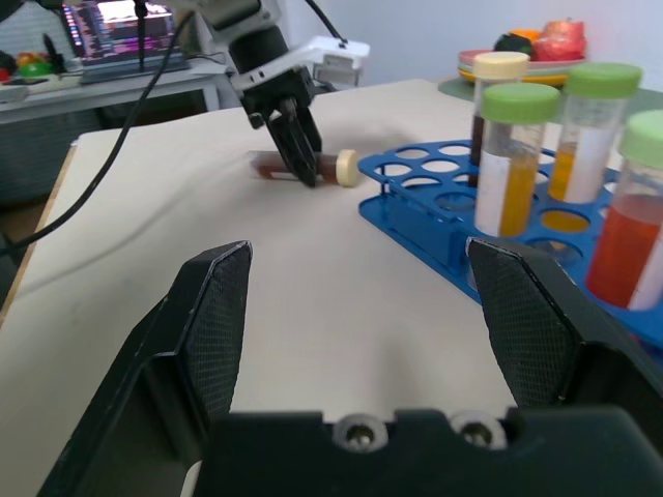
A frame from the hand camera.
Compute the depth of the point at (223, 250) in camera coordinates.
9.1 cm
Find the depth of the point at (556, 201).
24.5 cm
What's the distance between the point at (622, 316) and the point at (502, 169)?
8.2 cm
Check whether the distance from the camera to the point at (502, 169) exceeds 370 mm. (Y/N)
N
